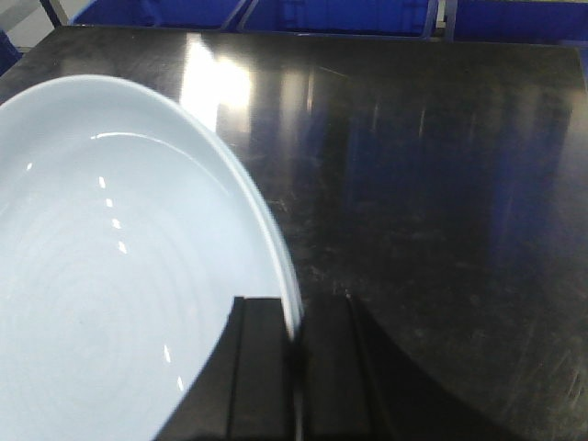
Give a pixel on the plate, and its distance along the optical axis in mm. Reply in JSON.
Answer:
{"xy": [120, 277], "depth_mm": 188}

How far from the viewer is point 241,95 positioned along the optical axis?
1.537 feet

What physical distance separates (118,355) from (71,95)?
0.103m

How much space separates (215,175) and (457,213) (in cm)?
22.8

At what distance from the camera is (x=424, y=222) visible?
33.4 cm

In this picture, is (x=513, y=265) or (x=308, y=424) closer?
(x=308, y=424)

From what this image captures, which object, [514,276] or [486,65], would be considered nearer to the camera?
[514,276]

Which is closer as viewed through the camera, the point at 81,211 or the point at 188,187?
the point at 188,187

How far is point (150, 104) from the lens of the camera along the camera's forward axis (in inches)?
6.35

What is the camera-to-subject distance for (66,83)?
0.173m

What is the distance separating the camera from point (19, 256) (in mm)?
205

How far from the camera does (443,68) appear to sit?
462 mm

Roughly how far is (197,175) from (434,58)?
1.251 feet

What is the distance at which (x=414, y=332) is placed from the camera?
0.924ft

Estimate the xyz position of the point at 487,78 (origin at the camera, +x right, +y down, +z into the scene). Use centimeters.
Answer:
(18.8, -12.4, 44.3)

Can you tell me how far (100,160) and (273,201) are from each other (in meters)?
0.185

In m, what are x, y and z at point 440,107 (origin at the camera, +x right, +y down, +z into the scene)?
(0.136, -0.092, 0.422)

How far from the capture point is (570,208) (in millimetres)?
329
